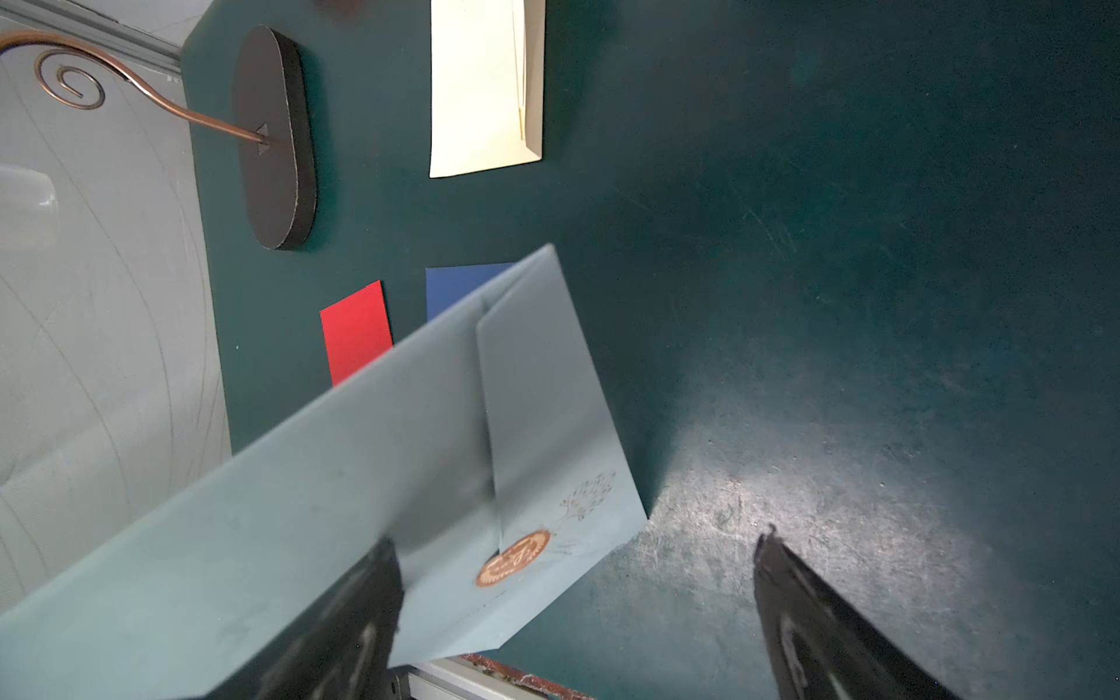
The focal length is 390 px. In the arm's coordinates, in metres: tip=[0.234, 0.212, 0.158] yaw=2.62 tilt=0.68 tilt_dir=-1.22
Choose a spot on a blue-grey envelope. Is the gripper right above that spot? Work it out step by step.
Blue-grey envelope: pixel (364, 454)
Going straight down, the gripper lands at: (710, 430)
Error right in the picture ≈ -0.026 m
Error up in the picture ≈ 0.030 m, after correcting for the viewing angle (in raw pixels, the point is below the landing spot)
Picture right, in the arm's axes = (cos(yaw), sin(yaw)) = (cos(2.62), sin(2.62)) = (-0.867, 0.498)
Picture up, in the arm's axes = (-sin(yaw), cos(yaw)) = (-0.498, -0.867)
Move = error right × picture right + error up × picture up = -0.026 × (-0.867, 0.498) + 0.030 × (-0.498, -0.867) = (0.008, -0.039) m
Target = tip + move = (0.234, 0.212) + (0.008, -0.039) = (0.242, 0.173) m
Distance to move = √(0.008² + (-0.039)²) = 0.040 m
Lined up (within 0.02 m)? 0.040 ≥ 0.02, so no
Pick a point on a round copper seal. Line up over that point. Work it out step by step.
Round copper seal: pixel (513, 557)
Going straight down, the gripper lands at: (710, 430)
Error right in the picture ≈ -0.049 m
Error up in the picture ≈ -0.031 m
Picture right, in the arm's axes = (cos(yaw), sin(yaw)) = (cos(2.62), sin(2.62)) = (-0.867, 0.498)
Picture up, in the arm's axes = (-sin(yaw), cos(yaw)) = (-0.498, -0.867)
Move = error right × picture right + error up × picture up = -0.049 × (-0.867, 0.498) + (-0.031) × (-0.498, -0.867) = (0.058, 0.002) m
Target = tip + move = (0.234, 0.212) + (0.058, 0.002) = (0.292, 0.214) m
Distance to move = √(0.058² + 0.002²) = 0.058 m
Already lined up (within 0.02 m)? 0.058 ≥ 0.02, so no
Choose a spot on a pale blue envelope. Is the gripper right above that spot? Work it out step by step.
Pale blue envelope: pixel (273, 514)
Going straight down, the gripper lands at: (710, 430)
Error right in the picture ≈ -0.036 m
Error up in the picture ≈ 0.021 m, after correcting for the viewing angle (in raw pixels, the point is below the landing spot)
Picture right, in the arm's axes = (cos(yaw), sin(yaw)) = (cos(2.62), sin(2.62)) = (-0.867, 0.498)
Picture up, in the arm's axes = (-sin(yaw), cos(yaw)) = (-0.498, -0.867)
Move = error right × picture right + error up × picture up = -0.036 × (-0.867, 0.498) + 0.021 × (-0.498, -0.867) = (0.021, -0.036) m
Target = tip + move = (0.234, 0.212) + (0.021, -0.036) = (0.255, 0.176) m
Distance to move = √(0.021² + (-0.036)²) = 0.042 m
Lined up (within 0.02 m)? 0.042 ≥ 0.02, so no
